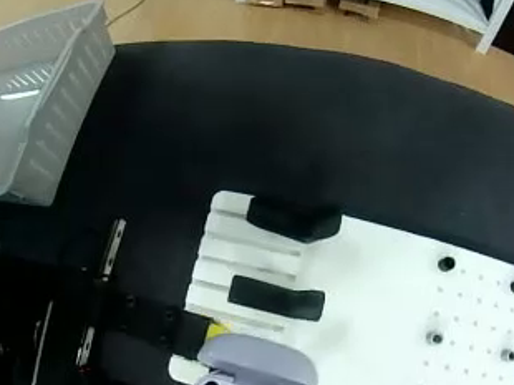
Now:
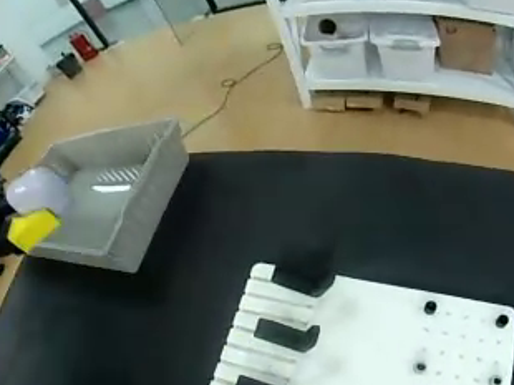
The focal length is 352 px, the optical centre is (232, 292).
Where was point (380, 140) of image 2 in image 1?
[321, 39]
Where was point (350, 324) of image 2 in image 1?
[353, 279]
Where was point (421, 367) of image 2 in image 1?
[436, 337]
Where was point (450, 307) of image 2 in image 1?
[465, 264]
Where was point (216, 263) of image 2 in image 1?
[159, 189]
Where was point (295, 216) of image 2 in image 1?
[267, 127]
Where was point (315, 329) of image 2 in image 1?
[318, 292]
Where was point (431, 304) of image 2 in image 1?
[449, 261]
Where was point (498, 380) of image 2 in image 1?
[512, 354]
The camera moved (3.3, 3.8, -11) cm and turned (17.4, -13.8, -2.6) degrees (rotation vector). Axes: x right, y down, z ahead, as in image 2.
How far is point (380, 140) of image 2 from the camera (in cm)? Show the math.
Same point in image 1: (321, 39)
Lens distortion: too large to triangulate
Depth by eye: about 136.1 cm
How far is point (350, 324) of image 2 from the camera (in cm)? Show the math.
Same point in image 1: (353, 279)
Lens distortion: too large to triangulate
Depth by eye: about 32.9 cm
